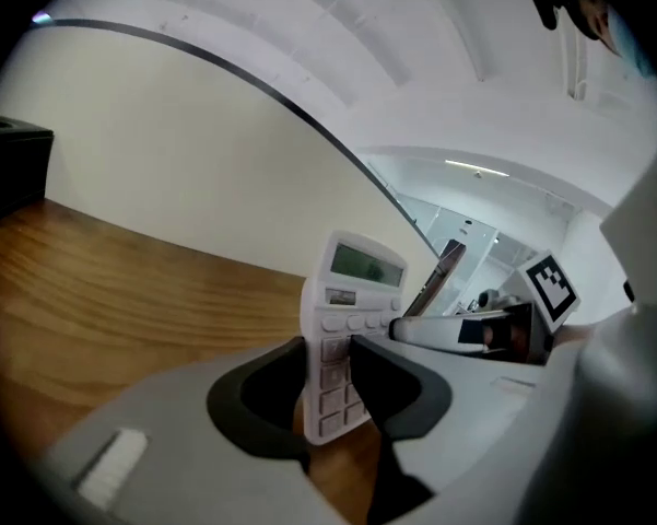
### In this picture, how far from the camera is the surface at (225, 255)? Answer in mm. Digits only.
246

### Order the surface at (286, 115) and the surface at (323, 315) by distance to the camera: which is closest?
surface at (323, 315)

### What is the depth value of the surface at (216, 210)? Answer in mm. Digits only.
208

